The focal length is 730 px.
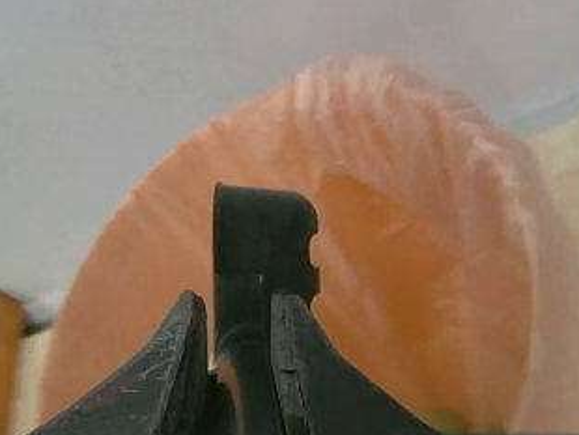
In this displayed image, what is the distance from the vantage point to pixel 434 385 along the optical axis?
17.21 inches

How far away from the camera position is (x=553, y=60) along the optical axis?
53.1 cm

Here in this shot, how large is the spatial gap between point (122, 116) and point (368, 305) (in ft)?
0.85

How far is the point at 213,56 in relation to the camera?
0.52 metres

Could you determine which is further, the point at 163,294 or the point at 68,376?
the point at 163,294

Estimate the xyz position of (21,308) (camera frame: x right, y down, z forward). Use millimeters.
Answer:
(-297, 101, 801)

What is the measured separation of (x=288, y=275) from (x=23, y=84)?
412 mm

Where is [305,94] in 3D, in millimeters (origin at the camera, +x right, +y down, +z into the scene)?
(7, -54, 319)

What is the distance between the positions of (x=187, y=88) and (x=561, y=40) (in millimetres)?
268

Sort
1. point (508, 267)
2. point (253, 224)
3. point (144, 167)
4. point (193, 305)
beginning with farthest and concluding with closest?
point (144, 167) > point (508, 267) > point (253, 224) > point (193, 305)

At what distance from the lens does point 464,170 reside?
10.83 inches

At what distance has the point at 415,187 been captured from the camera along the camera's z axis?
1.061 feet

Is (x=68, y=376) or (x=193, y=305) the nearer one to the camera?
(x=193, y=305)

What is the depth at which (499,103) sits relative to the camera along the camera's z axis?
1.842 ft

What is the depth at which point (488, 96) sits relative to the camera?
1.827 feet

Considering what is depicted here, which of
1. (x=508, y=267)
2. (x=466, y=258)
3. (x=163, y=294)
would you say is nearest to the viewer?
(x=508, y=267)

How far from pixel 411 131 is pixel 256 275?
139 mm

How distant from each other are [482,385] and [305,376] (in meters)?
0.32

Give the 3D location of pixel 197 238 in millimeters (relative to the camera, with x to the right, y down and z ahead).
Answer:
(-47, 10, 373)

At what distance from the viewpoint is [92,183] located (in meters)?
0.63

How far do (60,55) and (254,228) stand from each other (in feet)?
1.23

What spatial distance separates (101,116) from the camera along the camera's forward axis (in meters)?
0.56

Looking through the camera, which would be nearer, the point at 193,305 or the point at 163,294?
the point at 193,305
